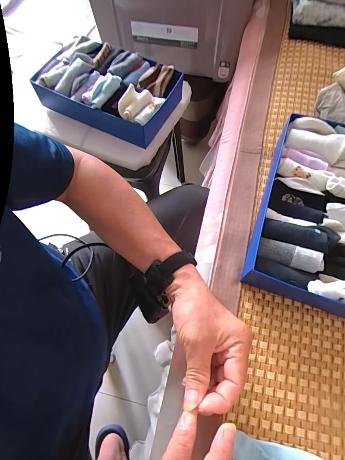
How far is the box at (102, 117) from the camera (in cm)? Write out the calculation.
Edges: (45, 63), (171, 113)
Physical span: about 31.5 cm
Span in the image = sqrt((171 - 45)^2 + (113 - 63)^2) = 136 px
Focal length: about 260 px
Distance = focal length * physical span / span in the image = 260 * 31.5 / 136 = 60.2 cm
